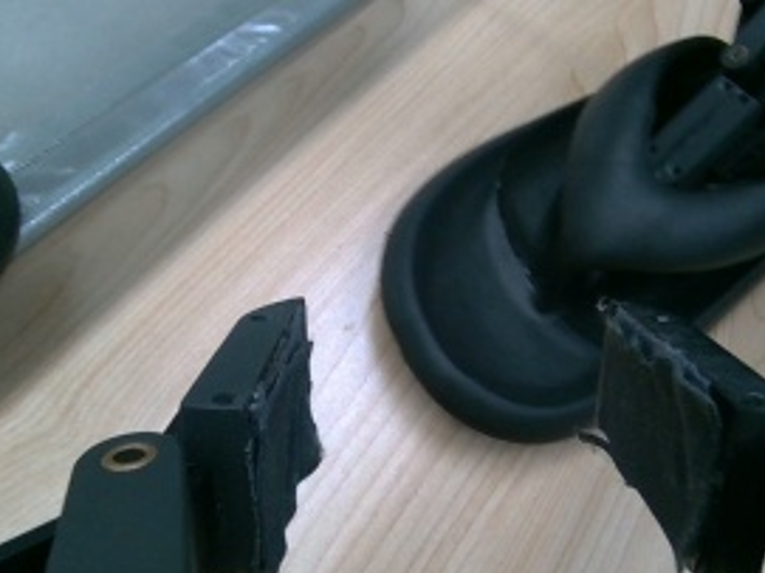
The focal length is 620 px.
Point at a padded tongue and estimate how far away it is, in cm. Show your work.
Pixel: (546, 230)
Opposite edges: (543, 115), (710, 314)
Apparent size = √((710 - 543)² + (314 - 115)²) = 260 px
Real size ≈ 10.5 cm
Distance = focal length · real size / apparent size = 620 · 10.5 / 260 = 25.0 cm
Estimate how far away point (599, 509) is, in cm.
20.2
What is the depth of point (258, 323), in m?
0.096
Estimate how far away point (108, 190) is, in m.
0.234
